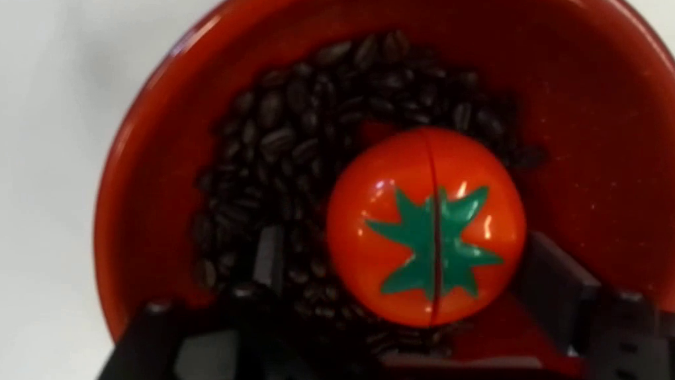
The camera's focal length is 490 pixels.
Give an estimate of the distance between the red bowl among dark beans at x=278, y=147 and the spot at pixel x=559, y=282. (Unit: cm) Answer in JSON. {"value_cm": 9.0}
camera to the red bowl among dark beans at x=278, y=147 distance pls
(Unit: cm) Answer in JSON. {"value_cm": 15.2}
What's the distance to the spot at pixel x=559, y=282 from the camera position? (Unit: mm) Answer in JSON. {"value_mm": 140}
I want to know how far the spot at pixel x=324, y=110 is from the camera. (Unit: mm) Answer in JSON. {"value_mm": 152}
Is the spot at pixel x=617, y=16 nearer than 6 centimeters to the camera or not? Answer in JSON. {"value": false}
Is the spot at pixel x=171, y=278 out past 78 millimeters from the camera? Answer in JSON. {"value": true}
